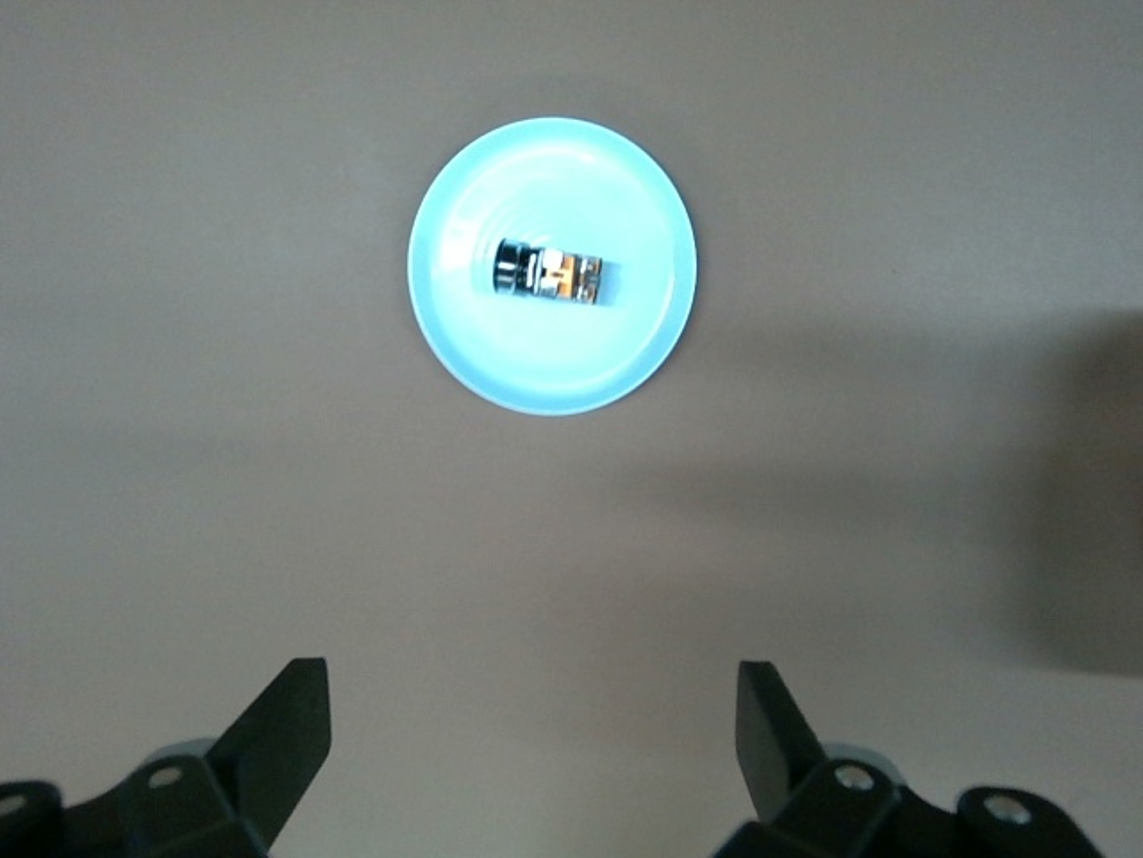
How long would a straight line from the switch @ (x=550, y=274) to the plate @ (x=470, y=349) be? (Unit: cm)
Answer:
8.0cm
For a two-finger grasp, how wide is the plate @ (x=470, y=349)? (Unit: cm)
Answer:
18.6cm
